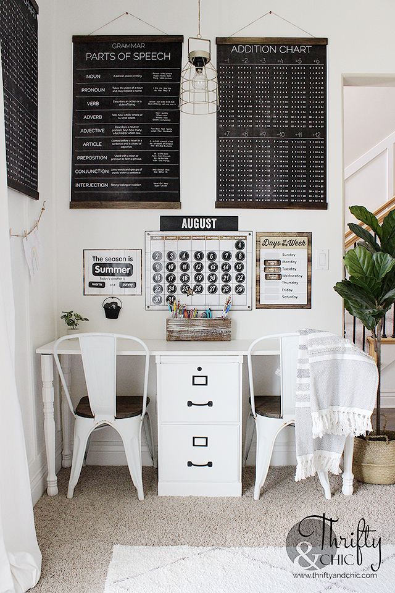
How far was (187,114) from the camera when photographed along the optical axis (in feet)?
10.5

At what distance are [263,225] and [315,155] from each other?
0.51m

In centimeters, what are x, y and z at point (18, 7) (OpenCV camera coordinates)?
(-85, -136, 256)

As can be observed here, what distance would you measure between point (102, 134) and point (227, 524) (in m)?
2.22

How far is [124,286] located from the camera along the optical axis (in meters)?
3.24

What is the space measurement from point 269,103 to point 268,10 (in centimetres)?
54

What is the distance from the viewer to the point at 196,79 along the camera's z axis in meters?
2.68

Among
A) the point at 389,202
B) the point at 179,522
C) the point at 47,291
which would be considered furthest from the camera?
the point at 389,202

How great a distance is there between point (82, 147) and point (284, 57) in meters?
1.29

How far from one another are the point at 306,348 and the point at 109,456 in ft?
4.72

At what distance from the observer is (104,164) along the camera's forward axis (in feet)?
10.4

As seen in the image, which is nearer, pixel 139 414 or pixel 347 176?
pixel 139 414

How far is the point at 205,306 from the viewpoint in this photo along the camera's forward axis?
3.24m

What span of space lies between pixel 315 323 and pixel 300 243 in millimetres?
490

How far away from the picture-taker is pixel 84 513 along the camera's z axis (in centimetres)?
261

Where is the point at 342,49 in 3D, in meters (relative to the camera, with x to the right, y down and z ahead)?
(0.85, -1.45, 3.18)

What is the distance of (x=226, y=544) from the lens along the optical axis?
2301 mm

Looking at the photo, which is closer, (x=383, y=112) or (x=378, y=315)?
(x=378, y=315)

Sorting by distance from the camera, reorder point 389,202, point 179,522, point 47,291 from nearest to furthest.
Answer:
point 179,522, point 47,291, point 389,202

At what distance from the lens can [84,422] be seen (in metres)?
2.74

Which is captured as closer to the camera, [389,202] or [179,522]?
[179,522]

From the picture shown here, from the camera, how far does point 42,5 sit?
296 centimetres

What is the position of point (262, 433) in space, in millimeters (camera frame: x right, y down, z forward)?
(331, 699, 2756)
